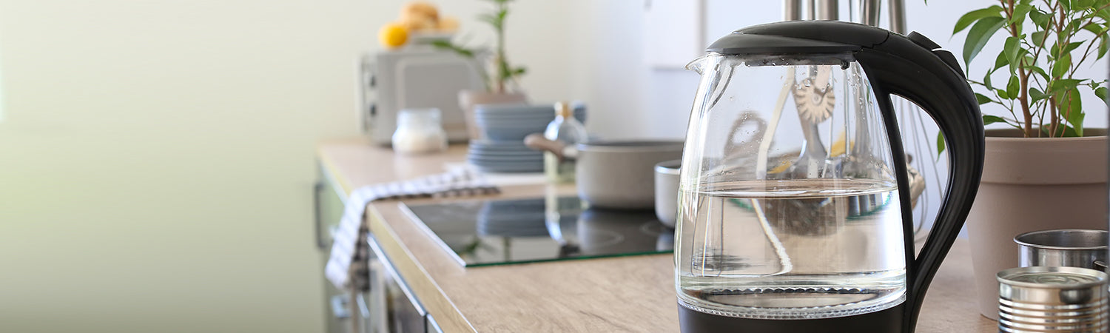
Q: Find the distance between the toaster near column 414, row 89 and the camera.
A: About 3.453m.
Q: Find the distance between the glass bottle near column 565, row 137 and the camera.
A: About 2.598m.
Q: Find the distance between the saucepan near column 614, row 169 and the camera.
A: About 2.074m.
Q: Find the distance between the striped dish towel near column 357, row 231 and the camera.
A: About 2.251m.
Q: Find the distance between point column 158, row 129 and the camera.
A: About 3.909m.
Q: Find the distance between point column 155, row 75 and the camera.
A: About 3.851m.
